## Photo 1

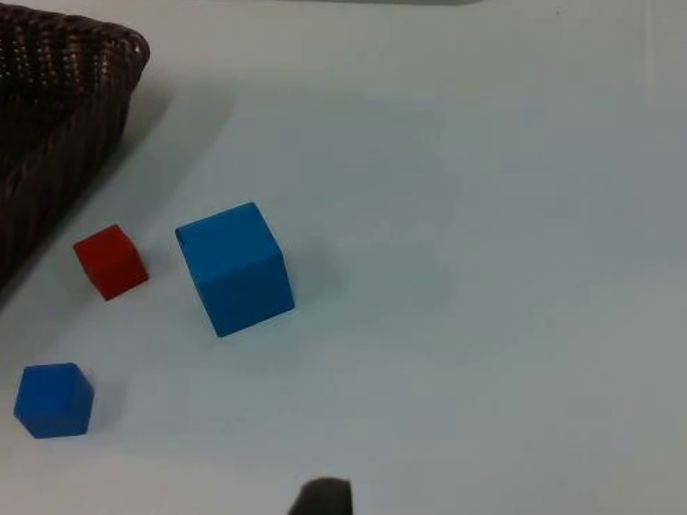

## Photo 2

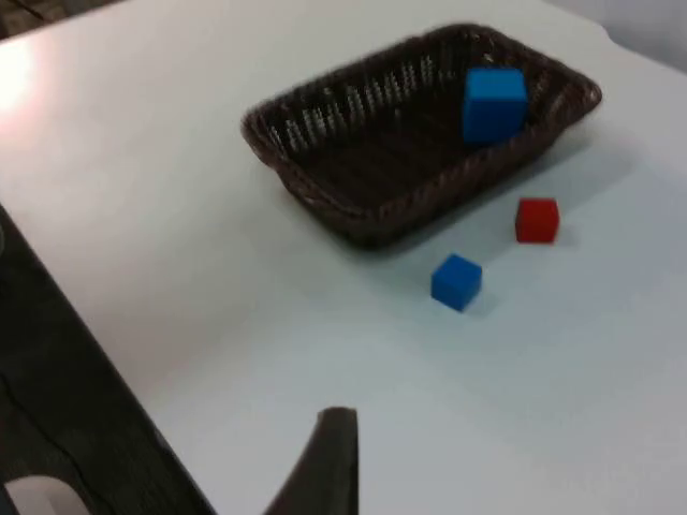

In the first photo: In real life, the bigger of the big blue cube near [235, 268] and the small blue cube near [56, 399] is the big blue cube.
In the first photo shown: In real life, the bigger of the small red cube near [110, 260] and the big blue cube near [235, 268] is the big blue cube.
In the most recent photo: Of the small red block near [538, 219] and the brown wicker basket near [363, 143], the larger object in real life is the brown wicker basket.
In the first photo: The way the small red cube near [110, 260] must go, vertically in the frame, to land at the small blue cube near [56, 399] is down.
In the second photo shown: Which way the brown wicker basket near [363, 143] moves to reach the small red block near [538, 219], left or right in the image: right.
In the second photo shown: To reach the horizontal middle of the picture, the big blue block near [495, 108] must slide left.
